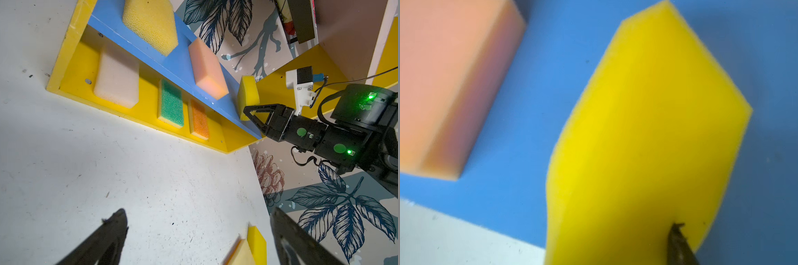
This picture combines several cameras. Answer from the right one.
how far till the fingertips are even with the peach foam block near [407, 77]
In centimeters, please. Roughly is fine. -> 5 cm.
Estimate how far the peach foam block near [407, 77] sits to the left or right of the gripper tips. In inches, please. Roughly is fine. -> 4 in left.
